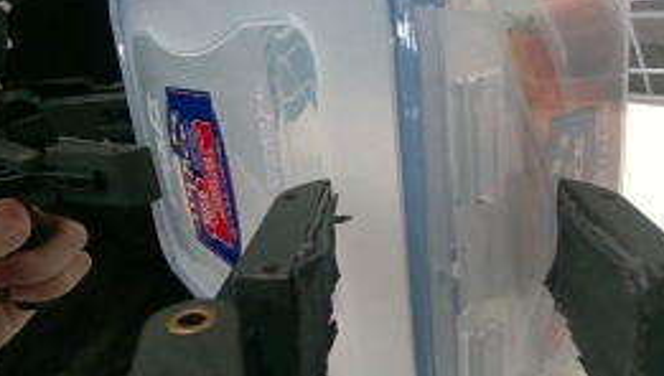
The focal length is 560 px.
For this image, is the surface at (530, 209) less than 20 centimeters away from the camera? (Y/N) Y.
For this image, is the surface at (410, 133) less than 16 centimeters away from the camera? (Y/N) Y.
For this image, is the surface at (525, 295) less than 20 centimeters away from the camera? (Y/N) Y.
For this image, is the surface at (115, 293) less than 310 centimeters away from the camera? (Y/N) Y.
For this image, is the surface at (92, 47) less than 200 centimeters away from the camera? (Y/N) Y.
For this image, is the surface at (92, 72) less than 50 centimeters away from the camera? (Y/N) N.
Give me the depth of the surface at (499, 196). (in cm) Digits only. 10.8
Kindly provide the distance between the surface at (530, 209) and the surface at (525, 295). (in cm) Digits only. 2.4
